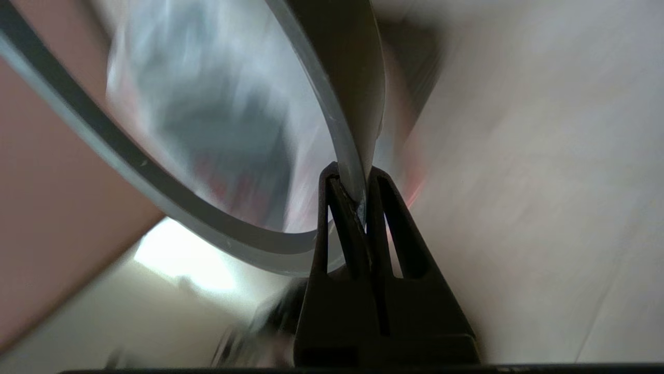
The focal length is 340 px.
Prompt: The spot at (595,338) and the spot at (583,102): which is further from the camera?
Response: The spot at (595,338)

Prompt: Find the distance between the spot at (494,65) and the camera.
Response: 39.8 centimeters

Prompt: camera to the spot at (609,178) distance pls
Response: 41.2 centimeters

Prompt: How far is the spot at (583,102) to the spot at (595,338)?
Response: 45.1 centimeters

